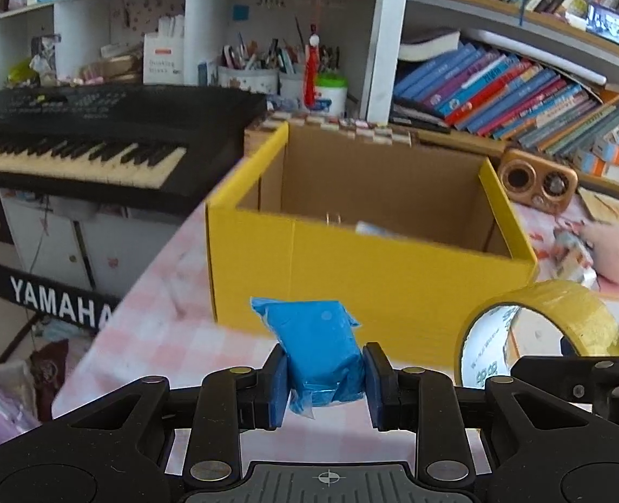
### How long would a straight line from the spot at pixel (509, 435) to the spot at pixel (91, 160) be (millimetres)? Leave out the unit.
677

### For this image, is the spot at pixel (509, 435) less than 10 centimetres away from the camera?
Yes.

